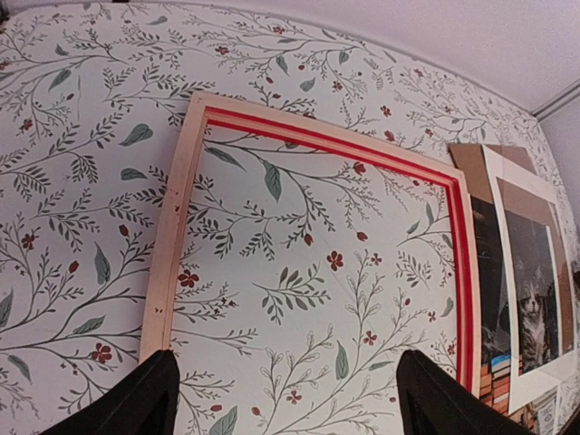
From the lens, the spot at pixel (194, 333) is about 0.213 meters away.
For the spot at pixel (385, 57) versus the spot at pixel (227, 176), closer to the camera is the spot at pixel (227, 176).
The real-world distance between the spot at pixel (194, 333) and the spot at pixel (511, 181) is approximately 0.521 meters.
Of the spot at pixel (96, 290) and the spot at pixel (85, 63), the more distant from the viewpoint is the spot at pixel (85, 63).
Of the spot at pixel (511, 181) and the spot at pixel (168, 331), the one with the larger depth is the spot at pixel (511, 181).
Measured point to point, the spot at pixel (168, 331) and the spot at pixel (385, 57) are 0.452 meters apart.
